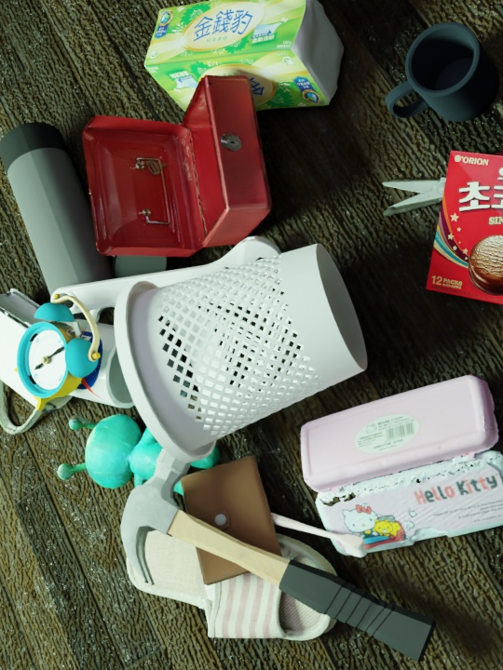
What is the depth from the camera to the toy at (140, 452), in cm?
98.0
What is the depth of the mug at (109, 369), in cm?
100.0
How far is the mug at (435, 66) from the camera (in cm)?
83.7
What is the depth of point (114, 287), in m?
0.948
